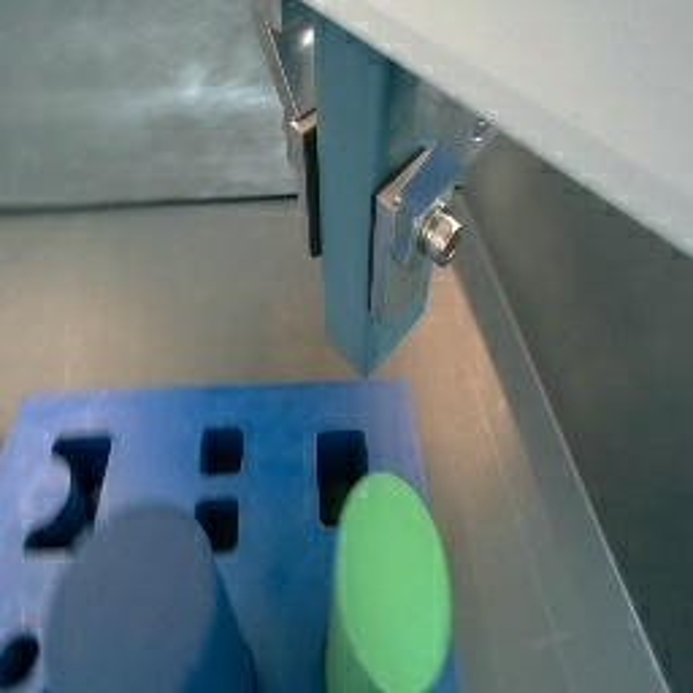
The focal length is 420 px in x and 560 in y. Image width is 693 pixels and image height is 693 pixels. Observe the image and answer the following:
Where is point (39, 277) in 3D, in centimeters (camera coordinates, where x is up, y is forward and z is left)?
(4.4, 35.9, 25.7)

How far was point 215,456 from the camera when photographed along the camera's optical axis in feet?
0.833

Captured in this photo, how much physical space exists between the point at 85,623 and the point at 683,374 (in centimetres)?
29.5

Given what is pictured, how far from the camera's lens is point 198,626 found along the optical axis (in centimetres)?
10.1

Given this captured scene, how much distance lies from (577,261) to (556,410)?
0.278ft

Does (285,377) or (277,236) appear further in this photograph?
(277,236)

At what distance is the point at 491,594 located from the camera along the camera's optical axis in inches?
10.01

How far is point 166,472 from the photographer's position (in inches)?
8.92

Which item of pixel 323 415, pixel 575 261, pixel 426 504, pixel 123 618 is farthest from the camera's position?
pixel 575 261

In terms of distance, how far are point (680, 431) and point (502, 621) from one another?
0.429ft

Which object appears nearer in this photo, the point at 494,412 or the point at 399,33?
the point at 399,33

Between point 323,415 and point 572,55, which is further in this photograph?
point 323,415

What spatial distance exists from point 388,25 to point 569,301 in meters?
0.291

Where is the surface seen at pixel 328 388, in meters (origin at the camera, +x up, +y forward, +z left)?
(-0.019, 0.260, 0.006)

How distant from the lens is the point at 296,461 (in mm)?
235

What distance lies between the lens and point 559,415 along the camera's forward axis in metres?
0.315

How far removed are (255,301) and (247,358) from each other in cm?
4.7

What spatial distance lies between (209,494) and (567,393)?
0.838 feet

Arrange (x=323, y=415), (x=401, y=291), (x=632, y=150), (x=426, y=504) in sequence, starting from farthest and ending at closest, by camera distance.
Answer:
(x=323, y=415)
(x=426, y=504)
(x=401, y=291)
(x=632, y=150)

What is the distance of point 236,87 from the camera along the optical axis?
412 millimetres

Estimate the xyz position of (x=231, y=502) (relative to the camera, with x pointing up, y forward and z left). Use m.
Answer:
(-0.063, 0.225, 0.057)

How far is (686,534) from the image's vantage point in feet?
0.764

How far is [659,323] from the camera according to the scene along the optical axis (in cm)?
25.3
